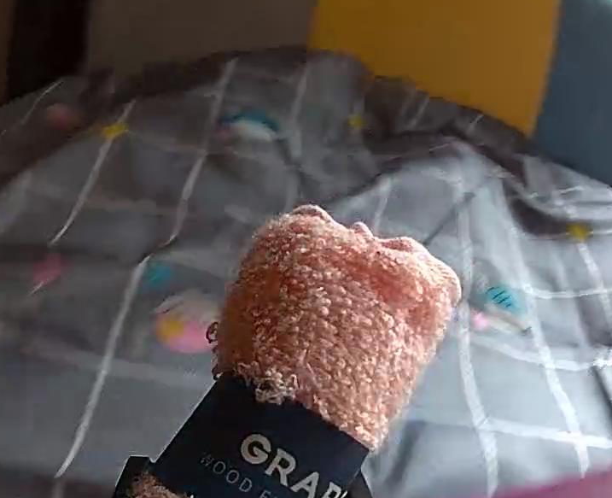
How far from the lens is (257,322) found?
0.10 metres

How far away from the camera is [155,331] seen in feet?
1.31

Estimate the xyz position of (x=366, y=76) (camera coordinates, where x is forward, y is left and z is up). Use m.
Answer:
(0.790, -0.099, 0.271)

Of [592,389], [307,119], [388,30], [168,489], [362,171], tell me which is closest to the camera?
[168,489]

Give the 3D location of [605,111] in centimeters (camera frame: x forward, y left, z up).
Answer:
(78.7, -52.3, 25.5)

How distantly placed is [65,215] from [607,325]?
1.972 ft

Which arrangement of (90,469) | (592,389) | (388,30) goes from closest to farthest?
1. (90,469)
2. (592,389)
3. (388,30)

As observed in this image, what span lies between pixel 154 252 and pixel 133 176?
0.14 meters

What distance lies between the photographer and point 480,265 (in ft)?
1.78

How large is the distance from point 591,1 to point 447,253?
0.59 metres

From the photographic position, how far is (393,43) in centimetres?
77.6

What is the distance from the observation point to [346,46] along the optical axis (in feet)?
2.57

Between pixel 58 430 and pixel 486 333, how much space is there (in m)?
0.40

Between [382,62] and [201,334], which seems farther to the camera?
[382,62]

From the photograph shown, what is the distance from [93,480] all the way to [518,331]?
1.420ft

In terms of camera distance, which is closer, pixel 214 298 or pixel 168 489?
pixel 168 489

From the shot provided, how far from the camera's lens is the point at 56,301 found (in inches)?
14.65

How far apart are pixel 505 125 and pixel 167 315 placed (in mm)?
647

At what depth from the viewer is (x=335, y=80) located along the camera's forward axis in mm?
762

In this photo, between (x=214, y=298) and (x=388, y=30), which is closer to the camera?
(x=214, y=298)

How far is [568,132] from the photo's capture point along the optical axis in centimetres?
80.6

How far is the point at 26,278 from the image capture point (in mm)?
398

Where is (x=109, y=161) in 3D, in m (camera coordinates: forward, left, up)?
(0.536, 0.209, 0.100)
